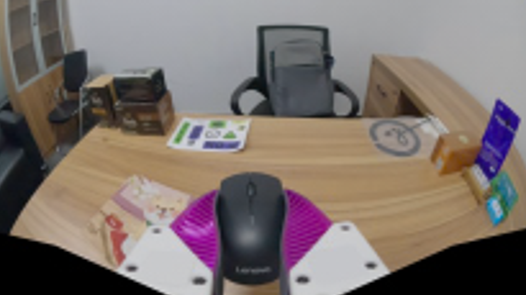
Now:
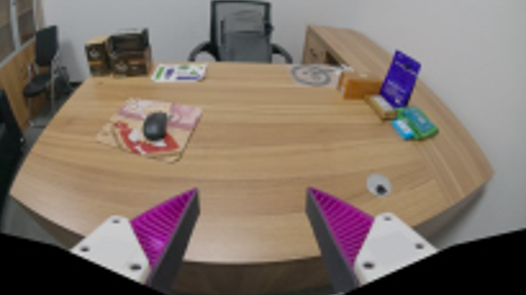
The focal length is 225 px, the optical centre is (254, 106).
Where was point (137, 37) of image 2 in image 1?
[146, 83]
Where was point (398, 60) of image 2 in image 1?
[498, 113]
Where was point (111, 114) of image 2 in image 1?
[105, 198]
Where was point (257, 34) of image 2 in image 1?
[316, 68]
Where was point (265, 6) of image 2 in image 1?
[323, 33]
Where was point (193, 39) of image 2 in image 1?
[238, 72]
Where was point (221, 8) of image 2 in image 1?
[271, 36]
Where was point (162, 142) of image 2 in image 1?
hidden
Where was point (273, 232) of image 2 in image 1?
out of view
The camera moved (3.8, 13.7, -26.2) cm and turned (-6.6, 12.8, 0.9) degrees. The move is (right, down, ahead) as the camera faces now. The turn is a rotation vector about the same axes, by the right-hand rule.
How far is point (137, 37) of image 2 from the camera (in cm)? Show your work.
Match in image 1: (146, 83)
Lens distortion: too large to triangulate
Estimated depth ≈ 68.5 cm
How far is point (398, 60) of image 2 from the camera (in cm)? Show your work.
Match in image 1: (498, 113)
Lens distortion: too large to triangulate
Estimated depth ≈ 66.9 cm
